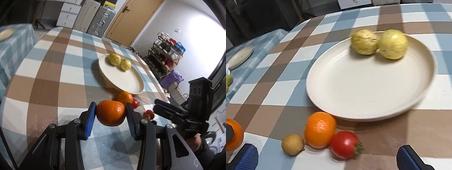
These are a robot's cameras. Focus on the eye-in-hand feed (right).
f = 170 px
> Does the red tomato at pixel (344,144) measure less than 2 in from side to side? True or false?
True.
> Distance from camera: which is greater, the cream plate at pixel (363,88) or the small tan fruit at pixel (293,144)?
The cream plate.
